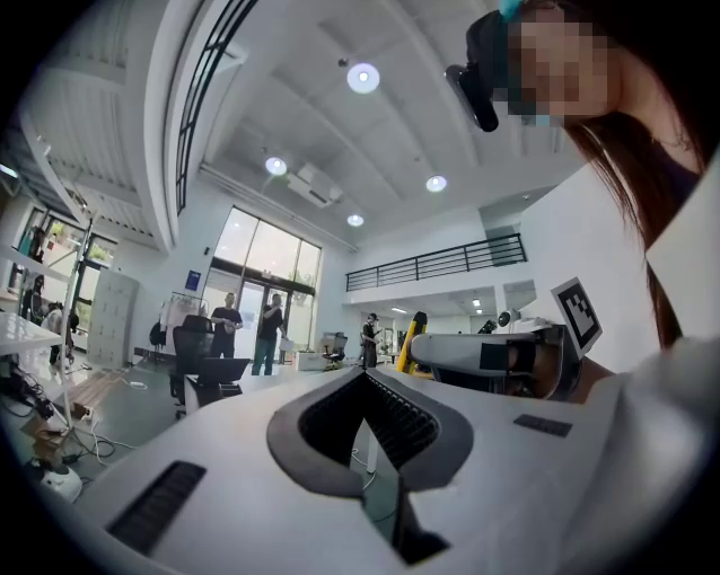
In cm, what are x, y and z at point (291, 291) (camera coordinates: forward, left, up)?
(564.9, 235.8, -13.9)

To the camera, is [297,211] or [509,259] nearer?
[509,259]

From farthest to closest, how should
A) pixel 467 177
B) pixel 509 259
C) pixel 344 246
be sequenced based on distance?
pixel 344 246 > pixel 467 177 > pixel 509 259

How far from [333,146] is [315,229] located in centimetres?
294.2

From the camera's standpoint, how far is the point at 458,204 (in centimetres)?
499.3

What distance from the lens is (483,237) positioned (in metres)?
4.24

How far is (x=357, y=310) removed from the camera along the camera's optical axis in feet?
25.00

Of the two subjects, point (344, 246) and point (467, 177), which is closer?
point (467, 177)

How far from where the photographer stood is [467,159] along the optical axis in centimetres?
415.1

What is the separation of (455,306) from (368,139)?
266.25 inches

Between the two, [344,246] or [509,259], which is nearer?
[509,259]

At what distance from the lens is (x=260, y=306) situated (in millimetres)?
4828

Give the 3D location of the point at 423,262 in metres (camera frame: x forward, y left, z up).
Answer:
(5.286, -2.069, 0.825)

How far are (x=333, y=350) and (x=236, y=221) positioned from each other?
5008mm

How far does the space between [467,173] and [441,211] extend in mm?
1707

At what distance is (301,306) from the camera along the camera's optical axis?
5.86 m

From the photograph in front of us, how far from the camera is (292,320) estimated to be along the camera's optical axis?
18.046 ft

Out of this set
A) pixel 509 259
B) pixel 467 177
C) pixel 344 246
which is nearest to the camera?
pixel 509 259

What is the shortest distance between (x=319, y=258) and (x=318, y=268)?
17.98 inches

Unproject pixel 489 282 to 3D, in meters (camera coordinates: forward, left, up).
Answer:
(3.777, -3.342, 0.125)

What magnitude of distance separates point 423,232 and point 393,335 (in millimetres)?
6295

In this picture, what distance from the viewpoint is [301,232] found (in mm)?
6027

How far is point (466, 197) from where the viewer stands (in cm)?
486.9
